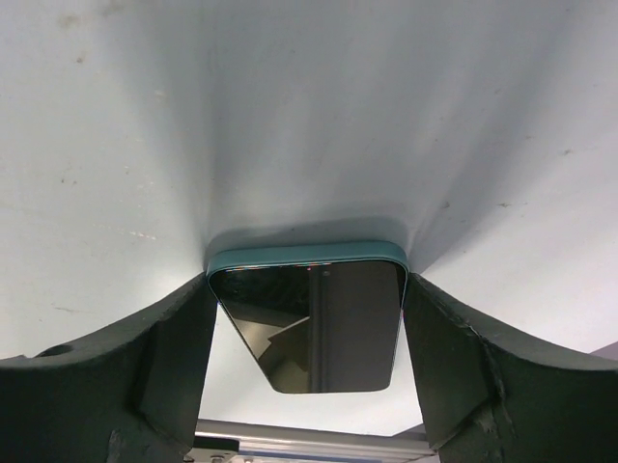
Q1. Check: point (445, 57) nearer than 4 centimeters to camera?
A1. nope

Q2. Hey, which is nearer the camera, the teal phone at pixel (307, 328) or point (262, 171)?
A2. point (262, 171)

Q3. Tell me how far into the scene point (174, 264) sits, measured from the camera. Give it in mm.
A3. about 139 millimeters

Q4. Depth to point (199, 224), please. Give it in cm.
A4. about 12.2 centimeters

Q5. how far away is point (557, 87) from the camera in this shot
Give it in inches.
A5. about 3.4 inches

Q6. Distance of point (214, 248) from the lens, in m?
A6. about 0.132 meters

